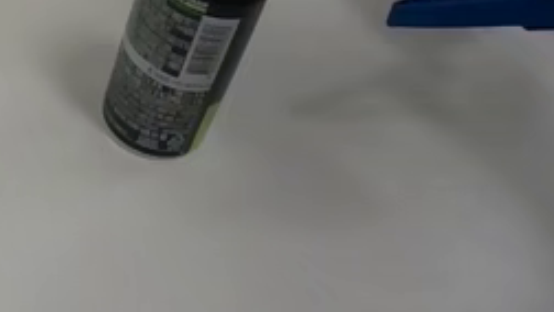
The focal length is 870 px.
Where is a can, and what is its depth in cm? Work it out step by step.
Position in the image: (185, 31)
Endpoints: (128, 16), (243, 54)
Span in pixels = √((243 - 128)² + (54 - 16)²) = 121 px
Physical span ≈ 5.1 cm
Depth = focal length · physical span / span in pixels = 870 · 5.1 / 121 = 36.7 cm
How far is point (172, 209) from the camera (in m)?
0.39
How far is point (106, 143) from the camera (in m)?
0.40
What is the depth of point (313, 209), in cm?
41.3
